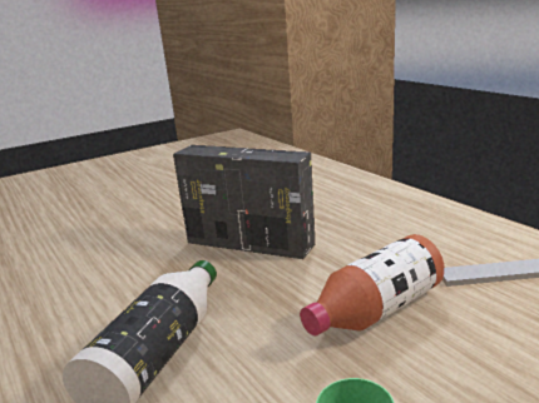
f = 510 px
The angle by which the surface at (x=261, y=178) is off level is 90 degrees.
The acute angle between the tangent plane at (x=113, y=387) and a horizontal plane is 90 degrees.
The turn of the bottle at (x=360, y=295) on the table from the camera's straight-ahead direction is 55 degrees.
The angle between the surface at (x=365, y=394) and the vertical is 8 degrees.
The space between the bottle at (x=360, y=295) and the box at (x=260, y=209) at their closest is 114 mm.
